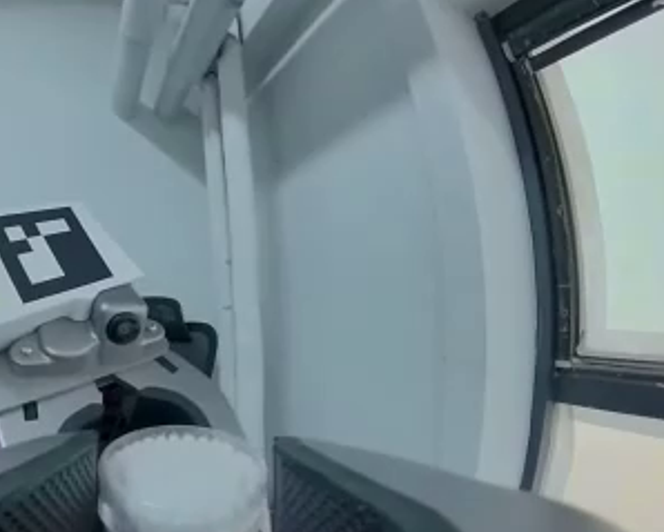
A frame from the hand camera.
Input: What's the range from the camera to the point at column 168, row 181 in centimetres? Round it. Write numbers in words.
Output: one hundred thirty-one centimetres
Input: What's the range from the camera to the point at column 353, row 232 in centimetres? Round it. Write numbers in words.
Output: ninety-one centimetres
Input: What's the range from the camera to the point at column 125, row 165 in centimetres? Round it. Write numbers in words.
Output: one hundred twenty centimetres
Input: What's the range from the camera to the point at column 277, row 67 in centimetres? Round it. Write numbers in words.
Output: one hundred fourteen centimetres
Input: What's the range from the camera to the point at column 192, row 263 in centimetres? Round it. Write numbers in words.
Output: one hundred thirty-five centimetres
